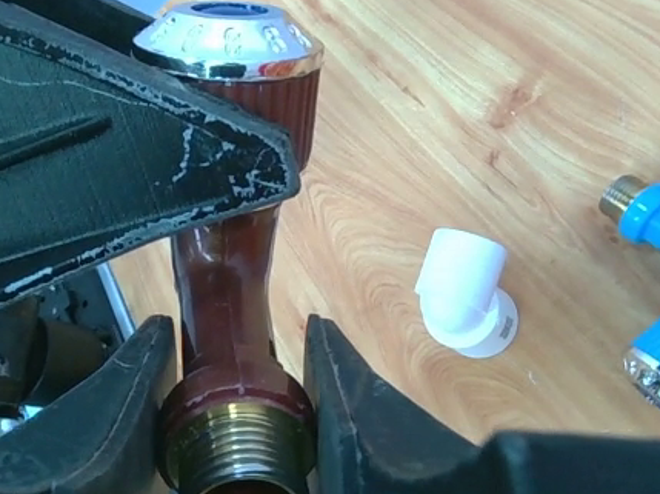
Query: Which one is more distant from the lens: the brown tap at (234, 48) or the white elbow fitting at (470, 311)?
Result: the white elbow fitting
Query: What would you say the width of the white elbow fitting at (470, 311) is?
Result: 3cm wide.
